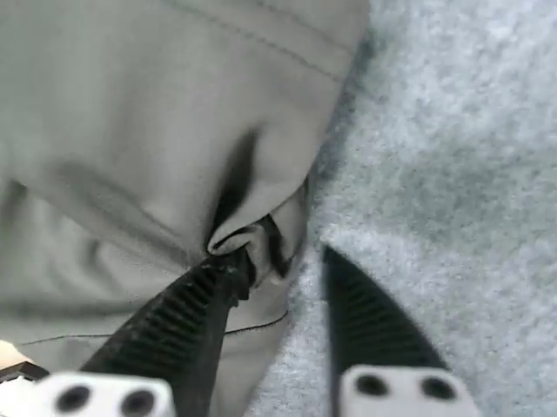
The camera is separated from the point at (58, 389) by 7 centimeters.
The real-world distance between the point at (58, 389) and the point at (366, 356) is approximately 6 centimeters.
Weighing the point at (485, 309) against the point at (125, 341) for camera distance, the nearer is the point at (125, 341).
The point at (362, 287) lies at roughly 11 centimeters from the camera.
